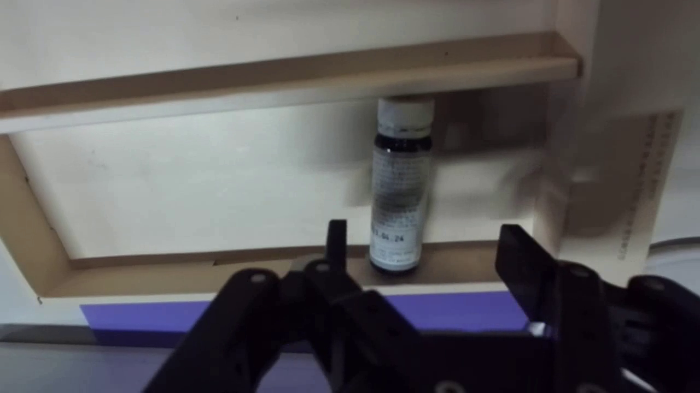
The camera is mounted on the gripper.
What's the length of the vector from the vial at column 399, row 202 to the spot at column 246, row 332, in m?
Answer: 0.095 meters.
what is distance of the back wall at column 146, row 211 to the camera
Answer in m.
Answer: 0.201 meters.
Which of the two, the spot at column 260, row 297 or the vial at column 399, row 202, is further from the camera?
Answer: The vial at column 399, row 202.
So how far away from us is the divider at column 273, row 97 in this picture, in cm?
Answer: 15.3 centimeters.
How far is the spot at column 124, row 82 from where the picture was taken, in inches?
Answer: 6.8 inches.
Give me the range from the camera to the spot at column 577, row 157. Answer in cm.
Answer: 14.8 centimeters.
